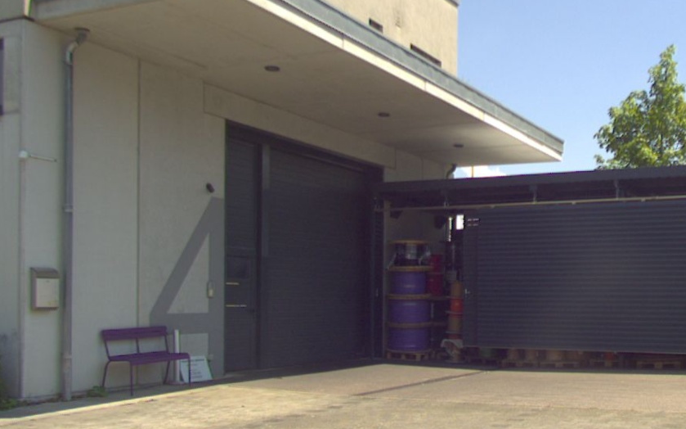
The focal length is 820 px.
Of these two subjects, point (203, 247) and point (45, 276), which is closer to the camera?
point (45, 276)

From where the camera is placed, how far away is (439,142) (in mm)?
17627

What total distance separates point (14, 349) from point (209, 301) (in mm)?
3447

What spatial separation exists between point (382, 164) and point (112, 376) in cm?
829

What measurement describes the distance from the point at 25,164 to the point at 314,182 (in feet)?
22.1

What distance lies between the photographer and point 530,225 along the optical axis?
51.2 feet

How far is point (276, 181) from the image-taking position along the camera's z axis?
620 inches

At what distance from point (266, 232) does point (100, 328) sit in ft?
13.8

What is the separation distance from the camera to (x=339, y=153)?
1689cm

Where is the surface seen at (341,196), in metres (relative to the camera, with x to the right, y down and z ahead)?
(0.01, -0.36, 17.54)

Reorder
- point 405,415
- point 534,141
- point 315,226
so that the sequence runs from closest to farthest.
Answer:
point 405,415
point 315,226
point 534,141

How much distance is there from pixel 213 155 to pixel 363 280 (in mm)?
5491

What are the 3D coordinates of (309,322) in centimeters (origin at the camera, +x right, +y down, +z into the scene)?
(-64, 208, 1643)

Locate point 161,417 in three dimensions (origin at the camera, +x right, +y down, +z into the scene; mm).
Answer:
(-2040, 2248, 9556)

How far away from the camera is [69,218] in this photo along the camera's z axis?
1137 cm

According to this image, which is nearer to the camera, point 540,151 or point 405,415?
point 405,415

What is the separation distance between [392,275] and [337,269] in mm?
1389

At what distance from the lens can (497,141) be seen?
17314 mm

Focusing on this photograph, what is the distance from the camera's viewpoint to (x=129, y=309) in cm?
1217

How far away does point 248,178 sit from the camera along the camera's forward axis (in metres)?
15.1

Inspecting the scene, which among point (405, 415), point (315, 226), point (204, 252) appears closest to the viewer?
point (405, 415)

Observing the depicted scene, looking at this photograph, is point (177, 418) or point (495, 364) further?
point (495, 364)

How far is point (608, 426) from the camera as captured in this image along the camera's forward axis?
7.95 meters
